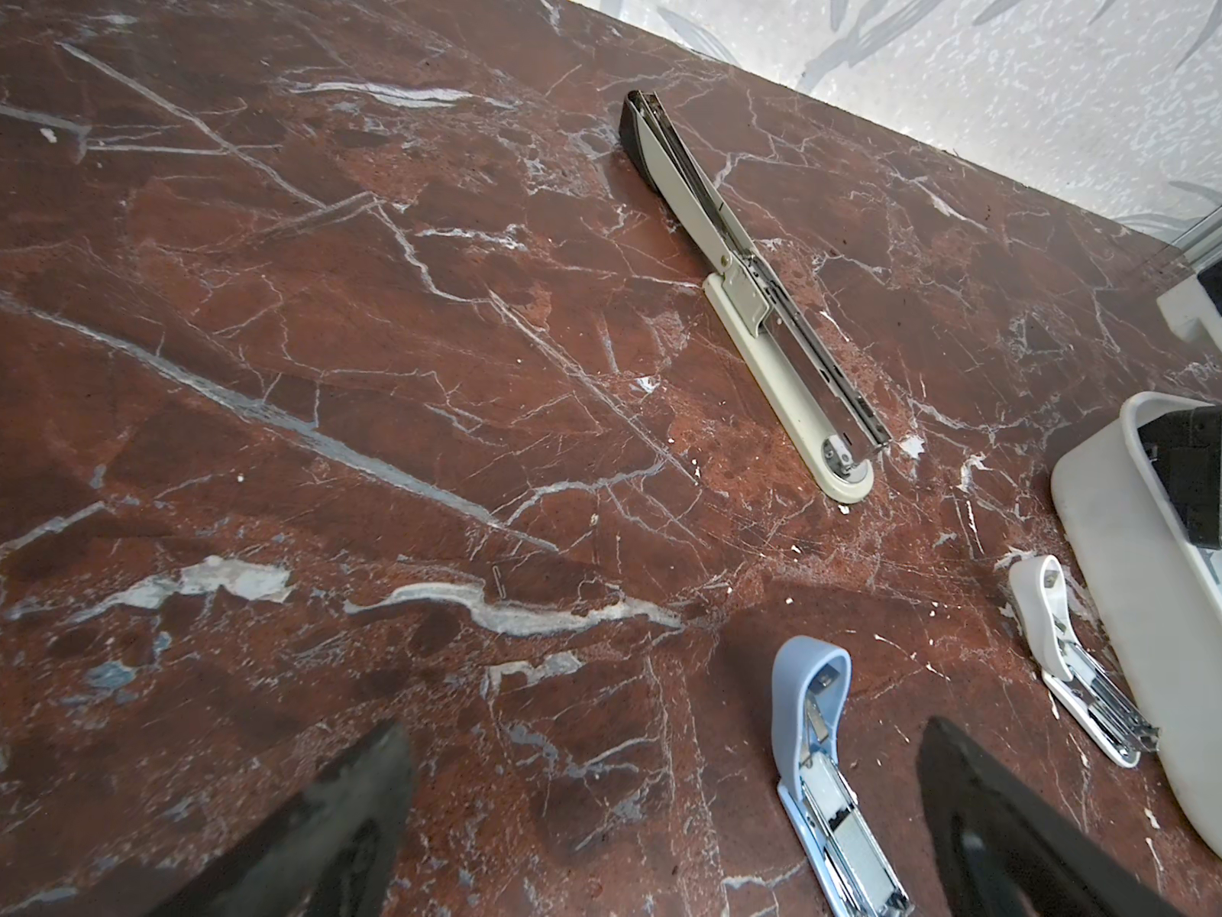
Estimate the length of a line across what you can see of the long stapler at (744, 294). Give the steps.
Real size ≈ 28.1 cm
Opposite edges: (622, 111), (871, 485)
Apparent size = √((871 - 622)² + (485 - 111)²) = 449 px
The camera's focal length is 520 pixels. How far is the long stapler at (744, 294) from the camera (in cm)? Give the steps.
Distance = focal length · real size / apparent size = 520 · 28.1 / 449 = 32.5 cm
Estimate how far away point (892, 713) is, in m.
0.235
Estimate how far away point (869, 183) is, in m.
0.461
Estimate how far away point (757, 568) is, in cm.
24.5
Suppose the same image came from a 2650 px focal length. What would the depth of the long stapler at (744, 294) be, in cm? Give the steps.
Distance = focal length · real size / apparent size = 2650 · 28.1 / 449 = 165.8 cm
